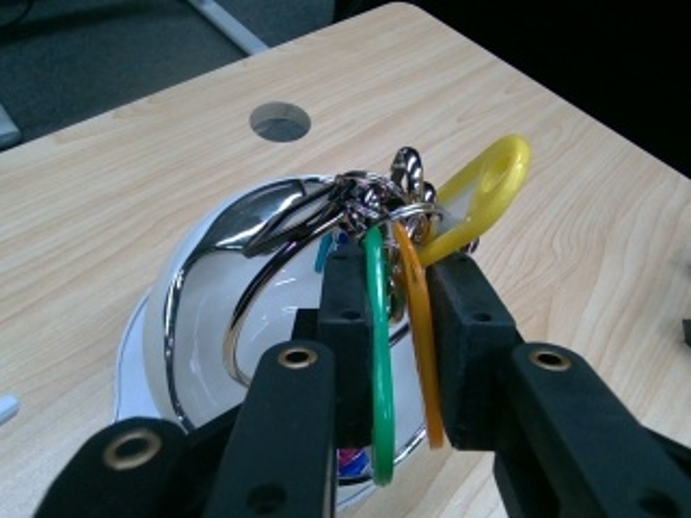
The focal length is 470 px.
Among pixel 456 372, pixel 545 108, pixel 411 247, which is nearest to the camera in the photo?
pixel 456 372

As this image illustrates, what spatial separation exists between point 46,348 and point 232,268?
0.505 ft

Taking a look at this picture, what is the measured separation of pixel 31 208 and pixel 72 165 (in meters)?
0.043

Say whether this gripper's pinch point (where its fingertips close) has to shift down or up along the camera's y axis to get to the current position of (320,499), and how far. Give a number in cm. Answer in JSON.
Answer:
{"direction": "down", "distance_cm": 1.7}

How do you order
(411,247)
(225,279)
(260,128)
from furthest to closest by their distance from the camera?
(260,128), (225,279), (411,247)

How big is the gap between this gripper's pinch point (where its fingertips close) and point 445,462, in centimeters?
17.5

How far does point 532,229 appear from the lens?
0.355m

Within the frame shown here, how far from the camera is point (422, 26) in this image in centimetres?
49.8

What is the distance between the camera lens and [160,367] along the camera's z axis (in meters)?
0.161

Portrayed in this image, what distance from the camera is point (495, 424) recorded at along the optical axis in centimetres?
8.0

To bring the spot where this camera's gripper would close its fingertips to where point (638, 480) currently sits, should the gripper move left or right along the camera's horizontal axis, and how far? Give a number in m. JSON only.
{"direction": "right", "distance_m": 0.020}

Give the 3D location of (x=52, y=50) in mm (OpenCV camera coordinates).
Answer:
(-872, -622, 1395)

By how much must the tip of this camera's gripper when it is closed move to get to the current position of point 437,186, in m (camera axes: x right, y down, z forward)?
(0.061, -0.064, 0.253)

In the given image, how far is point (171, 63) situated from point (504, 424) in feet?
5.254

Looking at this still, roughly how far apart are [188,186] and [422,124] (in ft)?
0.668

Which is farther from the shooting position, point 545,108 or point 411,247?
point 545,108

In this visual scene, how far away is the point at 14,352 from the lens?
0.252 metres

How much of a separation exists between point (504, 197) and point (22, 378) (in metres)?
0.264

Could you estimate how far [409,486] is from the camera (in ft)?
0.790

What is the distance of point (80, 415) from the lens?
23.9 cm

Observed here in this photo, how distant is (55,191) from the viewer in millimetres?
316

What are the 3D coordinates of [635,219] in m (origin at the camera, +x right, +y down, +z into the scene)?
(0.237, -0.033, 0.378)

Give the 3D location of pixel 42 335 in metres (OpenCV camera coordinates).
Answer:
(-0.168, 0.043, 0.260)

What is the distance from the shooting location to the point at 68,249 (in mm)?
292

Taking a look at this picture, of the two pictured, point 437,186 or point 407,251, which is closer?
point 407,251

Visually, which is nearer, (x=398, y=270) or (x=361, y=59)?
(x=398, y=270)
